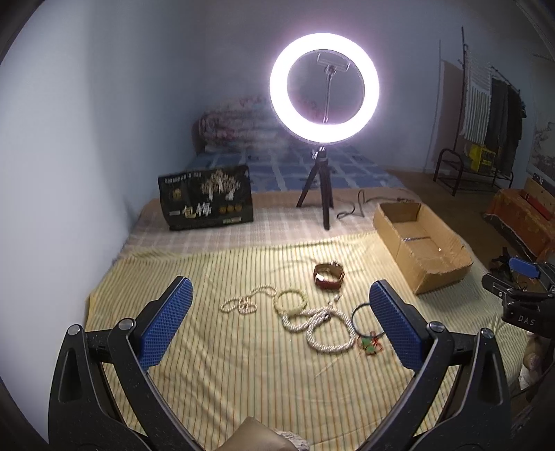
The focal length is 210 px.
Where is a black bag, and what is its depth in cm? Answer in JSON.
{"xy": [206, 198], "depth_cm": 51.1}
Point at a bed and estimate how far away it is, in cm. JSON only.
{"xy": [243, 364], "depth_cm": 25.6}
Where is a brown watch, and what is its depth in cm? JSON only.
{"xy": [329, 276], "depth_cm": 40.6}
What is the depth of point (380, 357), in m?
0.252
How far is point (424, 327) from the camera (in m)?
0.062
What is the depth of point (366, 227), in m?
0.541
